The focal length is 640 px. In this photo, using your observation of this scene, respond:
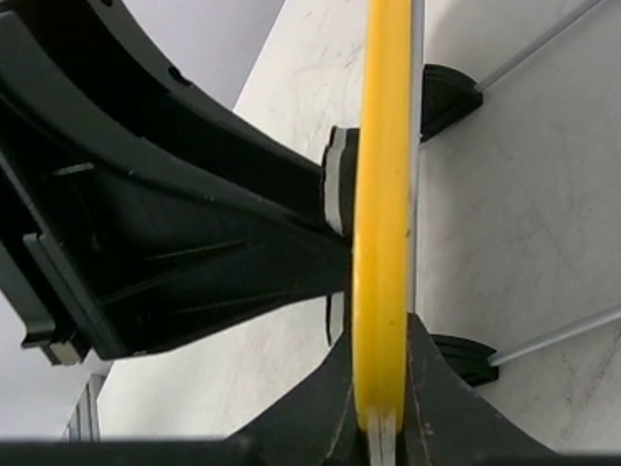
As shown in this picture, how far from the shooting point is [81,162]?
0.175 m

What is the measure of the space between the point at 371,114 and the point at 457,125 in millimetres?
258

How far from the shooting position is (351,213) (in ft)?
0.649

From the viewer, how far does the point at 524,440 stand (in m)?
0.076

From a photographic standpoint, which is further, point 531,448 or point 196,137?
point 196,137

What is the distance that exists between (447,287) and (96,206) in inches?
6.58

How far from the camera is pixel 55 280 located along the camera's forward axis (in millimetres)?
185

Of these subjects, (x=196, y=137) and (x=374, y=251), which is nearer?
(x=374, y=251)

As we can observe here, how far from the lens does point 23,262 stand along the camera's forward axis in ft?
0.611

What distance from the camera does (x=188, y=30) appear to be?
752 millimetres

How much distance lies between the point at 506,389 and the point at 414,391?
6.36 inches

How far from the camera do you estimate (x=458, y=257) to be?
0.296 m

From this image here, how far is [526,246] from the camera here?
0.853 feet

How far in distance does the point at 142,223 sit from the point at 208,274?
0.025m

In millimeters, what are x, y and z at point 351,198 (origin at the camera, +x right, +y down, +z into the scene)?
(13, -10, 197)

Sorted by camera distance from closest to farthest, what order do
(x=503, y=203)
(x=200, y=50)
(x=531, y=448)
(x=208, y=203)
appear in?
(x=531, y=448), (x=208, y=203), (x=503, y=203), (x=200, y=50)

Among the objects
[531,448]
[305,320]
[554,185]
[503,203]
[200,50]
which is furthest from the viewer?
[200,50]

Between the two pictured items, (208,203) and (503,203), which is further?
(503,203)

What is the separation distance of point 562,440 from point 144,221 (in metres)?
0.154

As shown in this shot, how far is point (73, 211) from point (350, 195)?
77mm

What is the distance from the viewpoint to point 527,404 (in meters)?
0.229

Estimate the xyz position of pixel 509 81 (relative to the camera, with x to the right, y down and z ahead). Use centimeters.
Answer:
(9.9, -7.5, 31.2)

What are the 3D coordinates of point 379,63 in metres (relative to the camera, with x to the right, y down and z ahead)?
(0.010, -0.025, 0.096)
